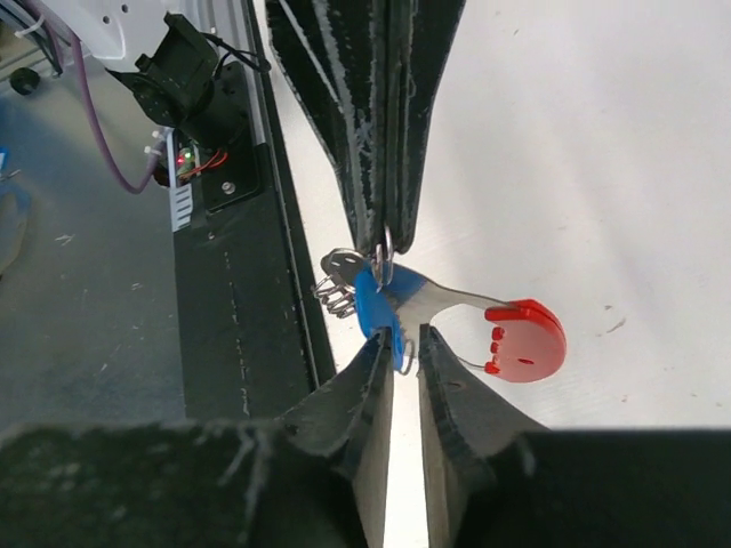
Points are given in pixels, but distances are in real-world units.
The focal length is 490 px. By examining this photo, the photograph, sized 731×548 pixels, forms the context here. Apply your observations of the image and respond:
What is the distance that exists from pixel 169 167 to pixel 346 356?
13.06 inches

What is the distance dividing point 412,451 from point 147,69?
41.4cm

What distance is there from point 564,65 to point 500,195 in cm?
15.2

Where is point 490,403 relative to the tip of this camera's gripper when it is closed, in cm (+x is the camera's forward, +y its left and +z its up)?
(-6.2, -1.0, -0.4)

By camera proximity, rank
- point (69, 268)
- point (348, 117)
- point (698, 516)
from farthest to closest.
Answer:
point (69, 268), point (348, 117), point (698, 516)

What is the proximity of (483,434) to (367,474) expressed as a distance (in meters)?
0.020

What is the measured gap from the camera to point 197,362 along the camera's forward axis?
0.497 meters

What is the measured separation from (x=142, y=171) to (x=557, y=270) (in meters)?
0.502

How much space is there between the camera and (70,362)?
0.559 metres

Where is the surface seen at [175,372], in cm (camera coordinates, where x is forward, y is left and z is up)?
(50.3, 18.6, -9.8)

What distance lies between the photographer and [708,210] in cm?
37.4

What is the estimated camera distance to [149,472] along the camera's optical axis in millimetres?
33

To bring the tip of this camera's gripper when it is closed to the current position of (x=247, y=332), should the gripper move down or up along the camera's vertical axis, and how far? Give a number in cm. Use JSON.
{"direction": "down", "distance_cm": 3.8}

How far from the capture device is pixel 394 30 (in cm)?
11.2

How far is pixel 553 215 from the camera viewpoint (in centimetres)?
41.9

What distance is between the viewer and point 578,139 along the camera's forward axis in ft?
1.426

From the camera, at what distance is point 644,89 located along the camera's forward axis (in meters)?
0.429

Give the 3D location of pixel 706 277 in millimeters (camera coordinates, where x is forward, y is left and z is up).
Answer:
(358, -264, -3)

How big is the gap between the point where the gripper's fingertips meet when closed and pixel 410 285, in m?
0.019

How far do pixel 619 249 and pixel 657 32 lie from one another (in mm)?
227

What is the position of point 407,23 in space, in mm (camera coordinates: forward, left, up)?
(112, -10, 57)

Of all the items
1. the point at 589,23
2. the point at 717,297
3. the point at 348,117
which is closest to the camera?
the point at 348,117

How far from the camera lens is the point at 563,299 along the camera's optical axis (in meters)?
0.391

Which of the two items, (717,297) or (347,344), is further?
(347,344)

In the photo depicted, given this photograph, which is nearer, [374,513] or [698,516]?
[698,516]

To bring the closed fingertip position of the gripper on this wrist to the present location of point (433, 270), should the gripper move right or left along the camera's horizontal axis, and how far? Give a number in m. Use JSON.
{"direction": "right", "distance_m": 0.050}

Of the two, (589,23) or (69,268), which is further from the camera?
(69,268)
